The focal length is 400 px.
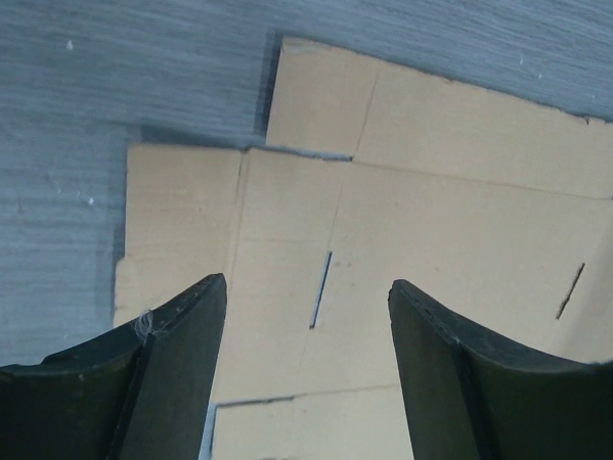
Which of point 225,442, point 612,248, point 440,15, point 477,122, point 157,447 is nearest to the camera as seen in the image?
point 157,447

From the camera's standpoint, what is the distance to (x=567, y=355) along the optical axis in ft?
1.347

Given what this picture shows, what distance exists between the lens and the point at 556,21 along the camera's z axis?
0.837 ft

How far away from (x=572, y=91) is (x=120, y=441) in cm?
33.6

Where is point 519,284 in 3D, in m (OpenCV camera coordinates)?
(0.184, 0.047, 0.342)

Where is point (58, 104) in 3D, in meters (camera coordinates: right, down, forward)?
(-0.114, -0.058, 0.184)

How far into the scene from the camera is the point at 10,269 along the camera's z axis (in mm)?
204

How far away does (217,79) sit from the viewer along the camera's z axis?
203 mm

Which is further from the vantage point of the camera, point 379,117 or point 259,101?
point 379,117

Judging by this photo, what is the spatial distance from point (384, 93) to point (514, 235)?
16.9 cm

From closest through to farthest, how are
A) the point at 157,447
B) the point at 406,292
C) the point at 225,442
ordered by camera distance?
1. the point at 157,447
2. the point at 406,292
3. the point at 225,442

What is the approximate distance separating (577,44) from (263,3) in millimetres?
217

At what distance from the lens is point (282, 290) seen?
26.4 cm

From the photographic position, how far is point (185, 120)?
0.205m

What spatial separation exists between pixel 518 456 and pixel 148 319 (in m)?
0.083

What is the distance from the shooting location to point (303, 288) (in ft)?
0.880

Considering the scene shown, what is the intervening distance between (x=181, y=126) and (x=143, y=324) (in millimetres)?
136

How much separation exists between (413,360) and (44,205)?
18.8 centimetres

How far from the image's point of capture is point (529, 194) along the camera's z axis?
306 mm

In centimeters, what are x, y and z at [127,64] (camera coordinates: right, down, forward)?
(-8.4, -7.7, 18.7)

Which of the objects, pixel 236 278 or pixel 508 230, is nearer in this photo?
pixel 236 278

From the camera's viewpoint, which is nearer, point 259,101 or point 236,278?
point 259,101

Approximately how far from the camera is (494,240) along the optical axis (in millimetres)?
311
